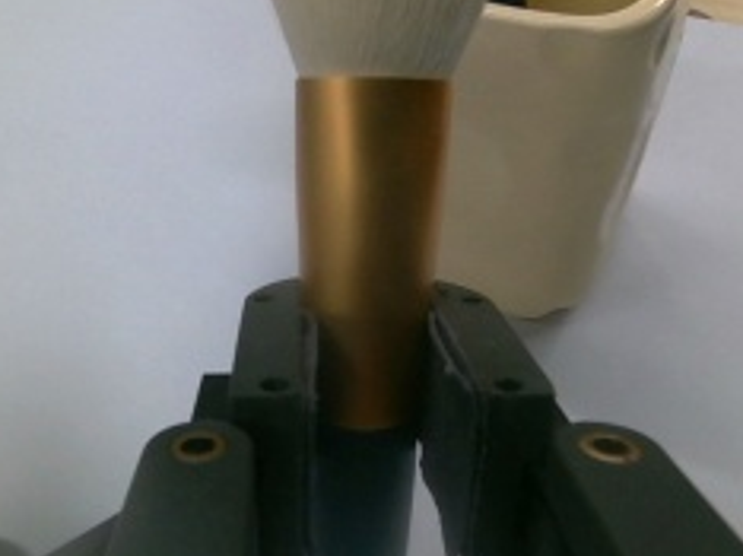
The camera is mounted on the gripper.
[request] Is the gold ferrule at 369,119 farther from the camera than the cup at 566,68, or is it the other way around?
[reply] the cup
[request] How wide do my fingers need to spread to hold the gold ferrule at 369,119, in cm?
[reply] 1.6 centimetres
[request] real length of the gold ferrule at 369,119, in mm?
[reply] 45 millimetres
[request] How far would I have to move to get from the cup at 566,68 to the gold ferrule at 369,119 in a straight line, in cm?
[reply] 8.8 centimetres
